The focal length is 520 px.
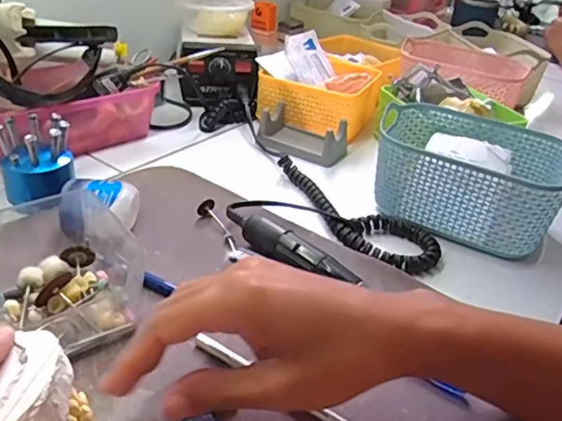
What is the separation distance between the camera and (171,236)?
1.455 ft

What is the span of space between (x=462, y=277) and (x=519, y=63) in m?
0.437

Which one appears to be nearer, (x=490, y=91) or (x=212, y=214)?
(x=212, y=214)

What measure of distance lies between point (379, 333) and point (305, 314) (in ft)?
0.118

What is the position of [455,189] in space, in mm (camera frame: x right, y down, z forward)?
(148, -18, 445)

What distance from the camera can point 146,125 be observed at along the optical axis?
1.967 ft

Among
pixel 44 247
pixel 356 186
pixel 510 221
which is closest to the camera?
pixel 44 247

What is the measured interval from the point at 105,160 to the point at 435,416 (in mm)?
400

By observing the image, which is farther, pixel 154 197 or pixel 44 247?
pixel 154 197

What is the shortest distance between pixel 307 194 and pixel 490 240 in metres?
0.171

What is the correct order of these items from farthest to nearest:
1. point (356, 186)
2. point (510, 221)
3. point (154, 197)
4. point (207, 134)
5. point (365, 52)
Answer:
point (365, 52), point (207, 134), point (356, 186), point (154, 197), point (510, 221)

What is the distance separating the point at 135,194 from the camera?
438mm

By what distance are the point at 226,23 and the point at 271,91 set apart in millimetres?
122

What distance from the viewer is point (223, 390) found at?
0.248 m

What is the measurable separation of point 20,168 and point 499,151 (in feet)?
1.411

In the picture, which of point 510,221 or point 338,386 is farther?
point 510,221

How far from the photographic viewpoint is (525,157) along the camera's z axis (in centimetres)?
51.4

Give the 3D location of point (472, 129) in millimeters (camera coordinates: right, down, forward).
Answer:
(193, -82, 524)

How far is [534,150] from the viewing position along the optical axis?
0.505 m

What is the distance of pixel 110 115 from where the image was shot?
0.549 m

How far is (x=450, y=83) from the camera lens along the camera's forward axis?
60.2cm

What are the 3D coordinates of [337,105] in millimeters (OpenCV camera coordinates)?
(65, -122, 602)

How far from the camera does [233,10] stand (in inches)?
26.30
